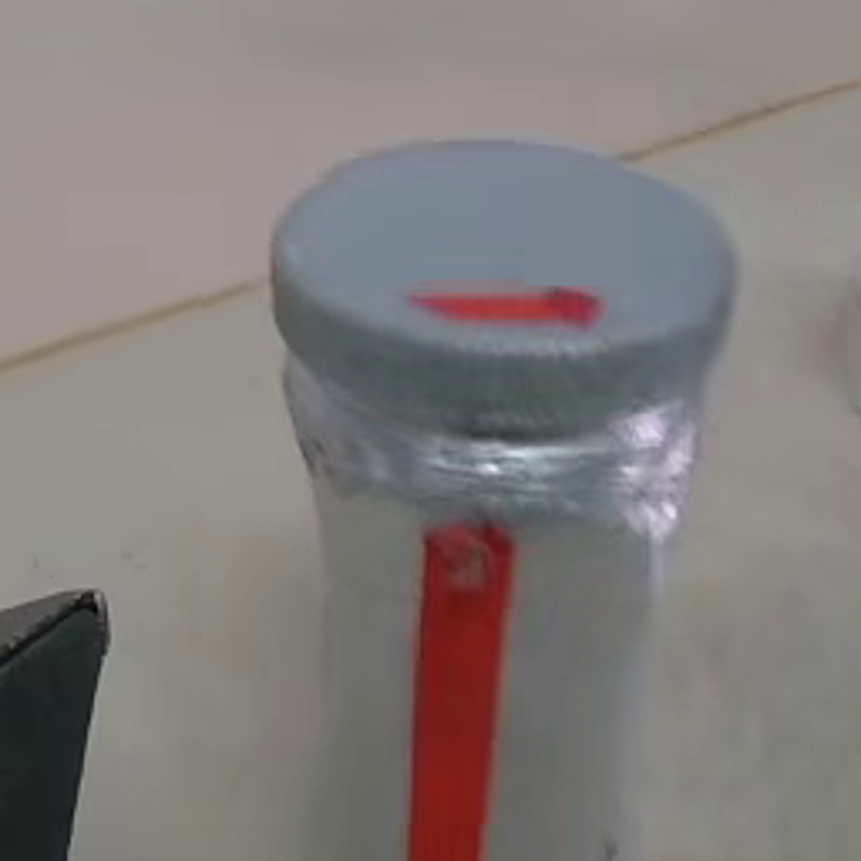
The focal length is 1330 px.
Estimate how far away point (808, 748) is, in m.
0.215
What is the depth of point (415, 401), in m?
0.128
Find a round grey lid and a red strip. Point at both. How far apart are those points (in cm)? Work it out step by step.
Round grey lid: at (489, 287), depth ≈ 13.1 cm
Red strip: at (465, 556), depth ≈ 13.6 cm
Difference across the image ≈ 2.7 cm
Depth difference = 13.6 − 13.1 = 0.5 cm
Distance = √(difference across the image² + depth difference²) = √(2.7² + 0.5²) = 2.7 cm
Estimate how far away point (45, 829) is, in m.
0.087
